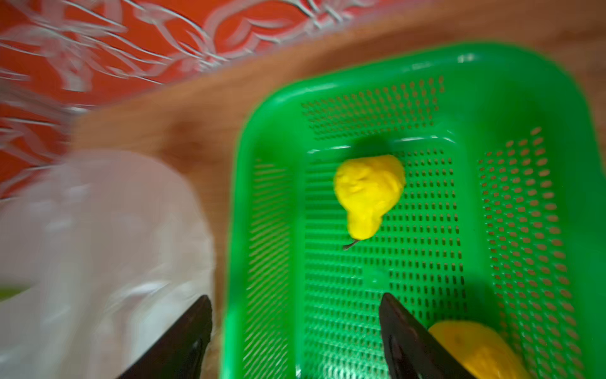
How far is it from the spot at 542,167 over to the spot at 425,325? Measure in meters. 0.165 m
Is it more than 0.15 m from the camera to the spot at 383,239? yes
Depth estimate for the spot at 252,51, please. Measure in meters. 0.398 m
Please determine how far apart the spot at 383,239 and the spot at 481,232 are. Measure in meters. 0.093 m
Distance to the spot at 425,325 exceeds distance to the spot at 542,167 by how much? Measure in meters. 0.062 m
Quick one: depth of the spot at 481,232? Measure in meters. 0.212 m
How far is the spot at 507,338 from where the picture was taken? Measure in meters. 0.183 m
